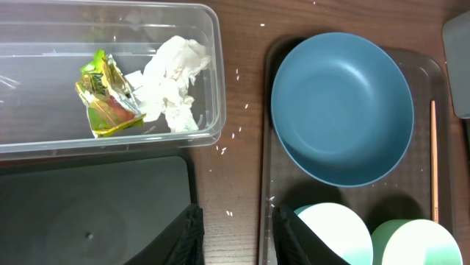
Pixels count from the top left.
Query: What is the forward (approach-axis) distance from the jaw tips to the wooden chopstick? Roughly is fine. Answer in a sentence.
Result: That'd be 206 mm.
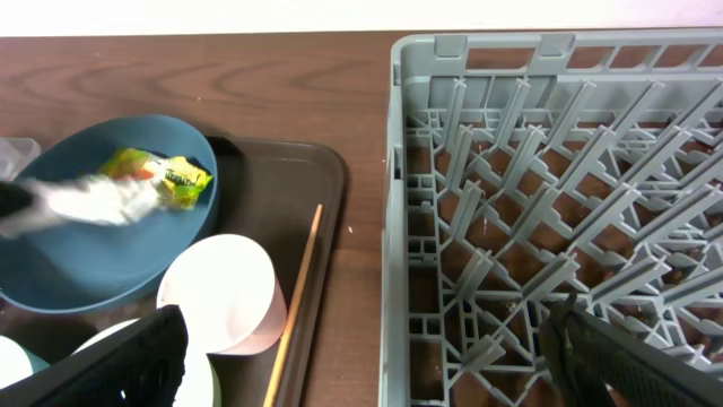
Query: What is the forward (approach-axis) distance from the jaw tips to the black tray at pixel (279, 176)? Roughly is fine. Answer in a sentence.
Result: That'd be 285 mm.
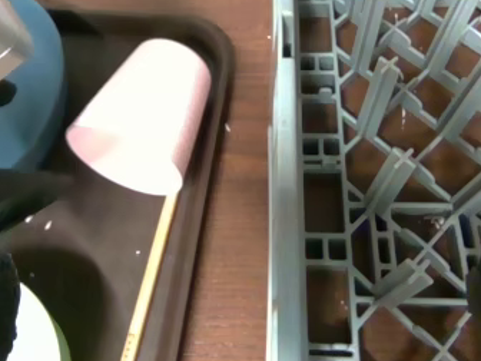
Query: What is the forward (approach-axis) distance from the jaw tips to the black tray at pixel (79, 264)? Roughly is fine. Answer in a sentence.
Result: That'd be 158 mm.
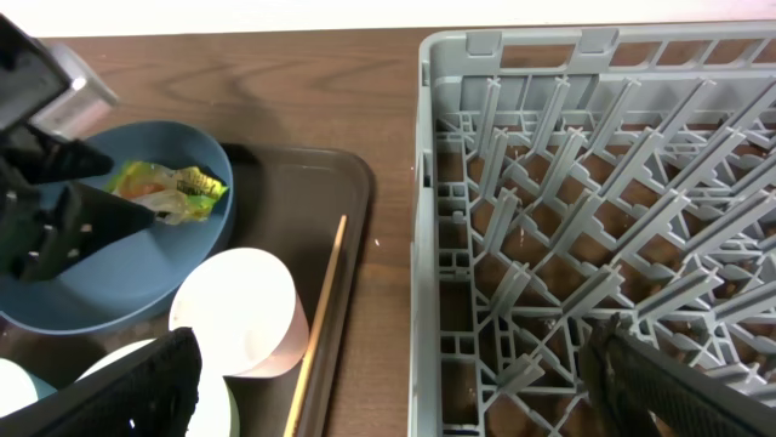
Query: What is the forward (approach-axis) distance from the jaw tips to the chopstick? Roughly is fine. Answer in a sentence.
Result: That'd be 136 mm.
